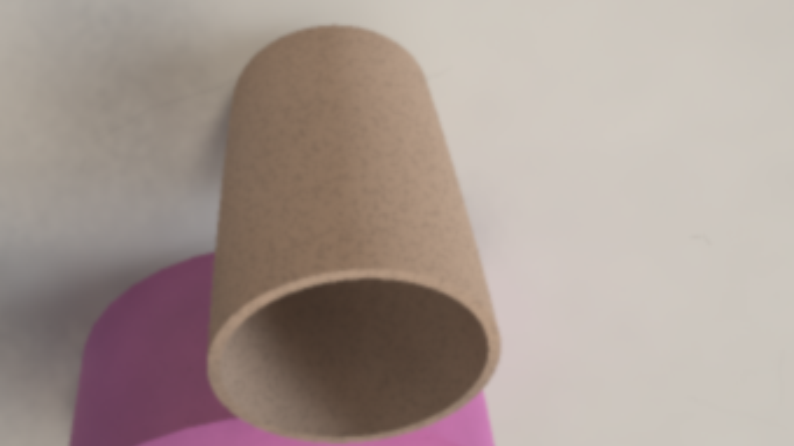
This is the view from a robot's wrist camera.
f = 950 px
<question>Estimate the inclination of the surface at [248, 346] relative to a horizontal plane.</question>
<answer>88°</answer>
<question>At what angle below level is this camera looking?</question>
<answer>43°</answer>
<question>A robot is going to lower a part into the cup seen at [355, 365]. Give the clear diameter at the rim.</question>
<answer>44 mm</answer>
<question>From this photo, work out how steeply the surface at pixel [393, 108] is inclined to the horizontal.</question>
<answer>87°</answer>
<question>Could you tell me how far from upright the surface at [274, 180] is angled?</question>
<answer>2°</answer>
